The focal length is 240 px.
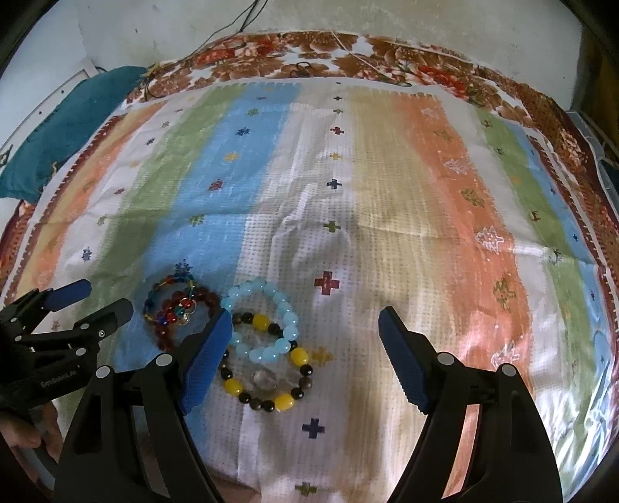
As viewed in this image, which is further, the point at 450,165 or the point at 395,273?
the point at 450,165

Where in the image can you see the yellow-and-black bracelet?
(298, 355)

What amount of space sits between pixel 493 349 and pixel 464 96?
59.1 centimetres

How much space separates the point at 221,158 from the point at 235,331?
0.232 meters

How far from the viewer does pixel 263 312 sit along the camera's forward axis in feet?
0.616

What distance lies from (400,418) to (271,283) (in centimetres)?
15.4

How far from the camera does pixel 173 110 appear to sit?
0.394 meters

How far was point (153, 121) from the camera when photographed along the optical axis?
0.383 meters

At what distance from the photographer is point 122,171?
0.303 meters

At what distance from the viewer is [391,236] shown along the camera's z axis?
0.216 metres

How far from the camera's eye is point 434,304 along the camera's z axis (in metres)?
0.184

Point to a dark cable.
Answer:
(246, 19)

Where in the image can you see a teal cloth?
[77,115]

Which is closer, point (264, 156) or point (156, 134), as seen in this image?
point (264, 156)

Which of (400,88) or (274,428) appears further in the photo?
(400,88)

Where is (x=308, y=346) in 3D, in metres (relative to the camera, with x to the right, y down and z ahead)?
(0.000, 0.071, 0.171)

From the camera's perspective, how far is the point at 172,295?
0.196 metres

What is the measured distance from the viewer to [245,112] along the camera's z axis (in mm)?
354

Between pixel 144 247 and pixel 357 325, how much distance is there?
0.241 meters

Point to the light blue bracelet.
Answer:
(288, 329)

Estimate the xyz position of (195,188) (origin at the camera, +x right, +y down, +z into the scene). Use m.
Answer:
(-0.143, -0.081, 0.268)
